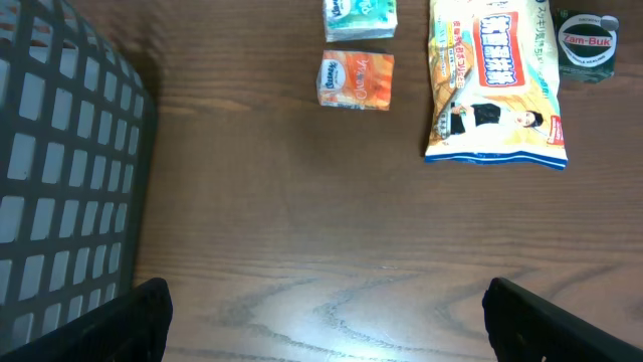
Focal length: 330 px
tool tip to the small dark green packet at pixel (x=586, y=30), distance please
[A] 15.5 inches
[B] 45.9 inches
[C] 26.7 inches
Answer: A
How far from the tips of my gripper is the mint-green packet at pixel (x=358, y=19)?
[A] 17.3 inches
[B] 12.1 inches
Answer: B
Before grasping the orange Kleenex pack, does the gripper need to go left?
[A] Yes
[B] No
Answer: B
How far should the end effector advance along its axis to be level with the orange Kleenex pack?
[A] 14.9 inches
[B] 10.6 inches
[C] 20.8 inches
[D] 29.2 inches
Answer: B
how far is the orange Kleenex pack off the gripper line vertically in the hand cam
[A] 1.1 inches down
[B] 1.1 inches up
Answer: B
